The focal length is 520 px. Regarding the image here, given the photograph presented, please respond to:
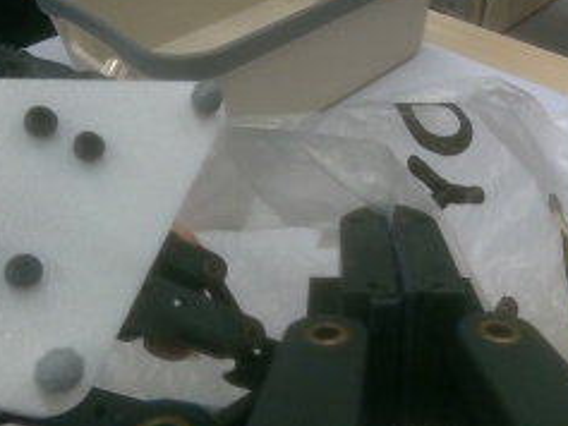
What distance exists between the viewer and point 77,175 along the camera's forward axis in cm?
6.7

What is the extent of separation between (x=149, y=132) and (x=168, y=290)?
81 millimetres

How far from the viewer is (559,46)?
1855 millimetres

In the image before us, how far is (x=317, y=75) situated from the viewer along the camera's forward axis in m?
0.37

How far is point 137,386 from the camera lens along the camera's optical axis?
241 millimetres

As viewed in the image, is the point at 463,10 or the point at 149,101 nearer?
the point at 149,101

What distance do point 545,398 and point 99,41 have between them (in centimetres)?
35.4

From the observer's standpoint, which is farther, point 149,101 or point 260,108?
point 260,108

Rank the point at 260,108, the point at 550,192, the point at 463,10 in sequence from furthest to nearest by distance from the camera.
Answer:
1. the point at 463,10
2. the point at 260,108
3. the point at 550,192

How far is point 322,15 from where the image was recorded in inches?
13.08

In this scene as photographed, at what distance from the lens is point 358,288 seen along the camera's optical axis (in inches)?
3.90

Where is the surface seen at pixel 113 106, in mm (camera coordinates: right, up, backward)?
(-23, 14, -72)

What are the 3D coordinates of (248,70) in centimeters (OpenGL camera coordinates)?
(-2.1, 8.6, -31.8)

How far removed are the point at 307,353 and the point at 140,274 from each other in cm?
3.0

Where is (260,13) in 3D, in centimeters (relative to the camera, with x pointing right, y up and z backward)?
(-2.2, 19.8, -51.9)

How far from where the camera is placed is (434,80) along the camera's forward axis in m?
0.41

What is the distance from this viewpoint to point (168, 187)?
7.2 centimetres

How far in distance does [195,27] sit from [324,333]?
0.46 meters

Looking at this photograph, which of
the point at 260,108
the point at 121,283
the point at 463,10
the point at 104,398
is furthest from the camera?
the point at 463,10

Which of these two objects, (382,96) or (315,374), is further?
(382,96)

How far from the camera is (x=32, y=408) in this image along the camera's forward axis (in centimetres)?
5.8

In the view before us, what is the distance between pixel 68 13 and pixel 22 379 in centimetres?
34.0
